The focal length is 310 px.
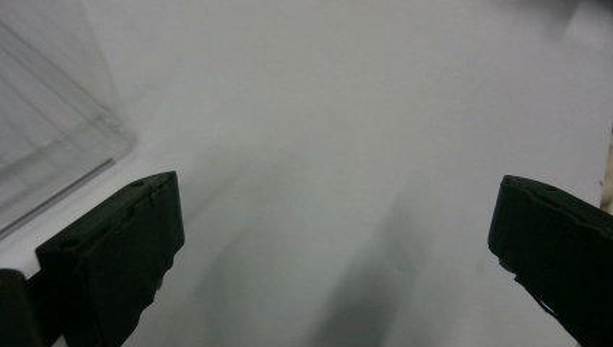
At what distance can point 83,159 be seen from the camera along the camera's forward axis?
0.409ft

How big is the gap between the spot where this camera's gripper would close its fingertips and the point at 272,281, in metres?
0.039

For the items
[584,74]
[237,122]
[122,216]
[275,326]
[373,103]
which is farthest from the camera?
[584,74]

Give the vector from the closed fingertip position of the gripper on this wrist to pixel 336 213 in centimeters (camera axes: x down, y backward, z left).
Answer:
(1.0, -2.2, -0.3)

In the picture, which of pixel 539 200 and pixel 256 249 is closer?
pixel 539 200

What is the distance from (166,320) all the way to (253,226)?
4.3 centimetres

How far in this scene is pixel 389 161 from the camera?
0.514 ft

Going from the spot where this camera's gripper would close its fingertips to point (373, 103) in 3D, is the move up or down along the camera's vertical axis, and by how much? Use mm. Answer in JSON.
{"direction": "up", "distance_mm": 47}

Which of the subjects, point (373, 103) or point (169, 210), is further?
point (373, 103)

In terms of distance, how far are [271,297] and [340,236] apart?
0.037m

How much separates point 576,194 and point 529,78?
0.313 ft

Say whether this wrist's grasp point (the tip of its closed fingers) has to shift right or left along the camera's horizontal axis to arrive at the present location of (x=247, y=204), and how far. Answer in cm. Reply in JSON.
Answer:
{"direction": "left", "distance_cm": 3.4}

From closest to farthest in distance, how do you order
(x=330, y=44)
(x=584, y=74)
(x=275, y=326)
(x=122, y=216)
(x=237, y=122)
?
(x=122, y=216) < (x=275, y=326) < (x=237, y=122) < (x=330, y=44) < (x=584, y=74)

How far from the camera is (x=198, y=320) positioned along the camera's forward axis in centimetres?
10.5

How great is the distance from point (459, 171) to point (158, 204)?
5.68 inches

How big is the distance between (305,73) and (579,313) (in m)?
0.153

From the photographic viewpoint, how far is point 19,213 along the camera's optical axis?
0.361 ft

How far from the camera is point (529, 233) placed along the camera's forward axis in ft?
0.245

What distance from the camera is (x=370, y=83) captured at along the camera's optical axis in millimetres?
184

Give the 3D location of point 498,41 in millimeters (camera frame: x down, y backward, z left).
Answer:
(-103, -241, -148)

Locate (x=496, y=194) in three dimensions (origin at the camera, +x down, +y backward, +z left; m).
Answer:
(0.011, -0.160, -0.097)

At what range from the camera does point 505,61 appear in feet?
0.750

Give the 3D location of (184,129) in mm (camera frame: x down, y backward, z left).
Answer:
(-20, -142, 55)

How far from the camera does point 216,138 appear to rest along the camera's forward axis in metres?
0.143

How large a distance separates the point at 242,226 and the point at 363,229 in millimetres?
51

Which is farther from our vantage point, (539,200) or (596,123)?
(596,123)

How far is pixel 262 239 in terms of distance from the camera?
12.3 centimetres
